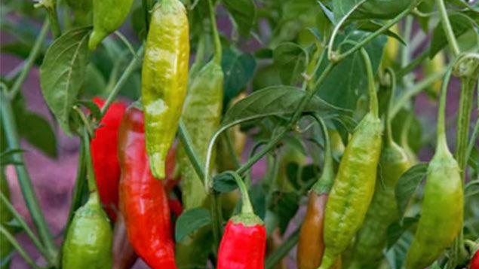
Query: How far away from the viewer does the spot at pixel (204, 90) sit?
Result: ~960 mm
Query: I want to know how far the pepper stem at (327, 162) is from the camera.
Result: ~910 mm
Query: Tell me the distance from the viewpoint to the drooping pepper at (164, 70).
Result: ~832 mm
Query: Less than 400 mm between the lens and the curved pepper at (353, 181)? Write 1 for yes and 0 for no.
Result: 0
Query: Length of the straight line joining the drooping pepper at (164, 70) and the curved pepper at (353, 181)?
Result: ~122 mm
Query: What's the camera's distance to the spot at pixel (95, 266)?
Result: ~930 mm
